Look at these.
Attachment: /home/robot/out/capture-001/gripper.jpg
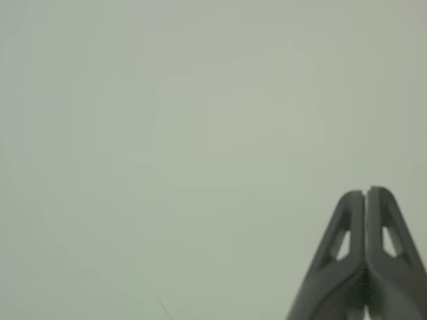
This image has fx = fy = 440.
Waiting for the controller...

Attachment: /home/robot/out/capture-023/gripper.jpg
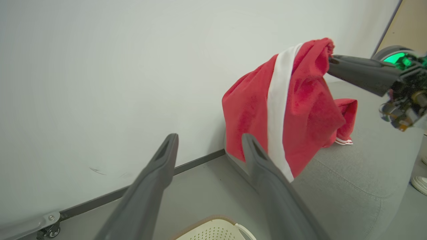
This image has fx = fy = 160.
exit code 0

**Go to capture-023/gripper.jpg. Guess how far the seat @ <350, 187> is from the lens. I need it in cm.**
~38.6 centimetres

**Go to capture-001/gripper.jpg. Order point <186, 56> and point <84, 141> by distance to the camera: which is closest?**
point <186, 56>

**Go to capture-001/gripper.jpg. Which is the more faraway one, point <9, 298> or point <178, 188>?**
point <9, 298>

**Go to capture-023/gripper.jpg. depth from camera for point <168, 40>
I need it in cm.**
~45.8 centimetres

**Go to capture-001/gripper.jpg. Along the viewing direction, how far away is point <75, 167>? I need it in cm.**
~69.4 centimetres

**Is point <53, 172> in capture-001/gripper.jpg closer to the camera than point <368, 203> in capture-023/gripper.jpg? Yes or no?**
no

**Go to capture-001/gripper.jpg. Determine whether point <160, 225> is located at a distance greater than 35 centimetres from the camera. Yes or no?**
yes

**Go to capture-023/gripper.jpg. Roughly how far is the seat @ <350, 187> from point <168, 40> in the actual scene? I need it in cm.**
~61.0 centimetres

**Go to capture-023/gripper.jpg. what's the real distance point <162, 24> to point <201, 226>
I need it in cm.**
~57.3 centimetres

